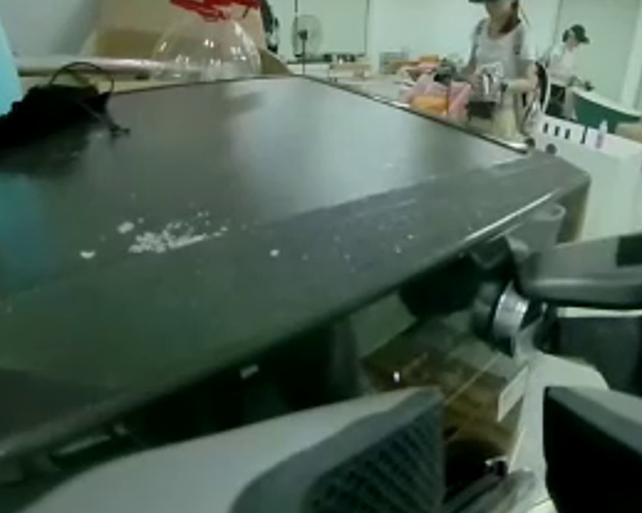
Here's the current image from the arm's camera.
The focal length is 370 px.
1. depth check: the dial at (504, 313) vs the spot at (611, 182), which is farther
the spot at (611, 182)
2. Could you check if the spot at (603, 13) is closer to the camera than 160 centimetres?
nope
3. Roughly how far is the spot at (273, 100) from the dial at (504, 313) in the actual scene?
36 centimetres
4. Depth of the spot at (482, 477) from the viewer?
24 centimetres
5. Does the spot at (273, 100) lie farther from the camera than the spot at (360, 306)?
yep
6. Next, the distance between the spot at (482, 477) and the spot at (509, 273).
17 centimetres
7. How far from the camera would you say the spot at (382, 491) is?
9 centimetres
8. Could you estimate how far the spot at (509, 273) is from the camera?
18 centimetres
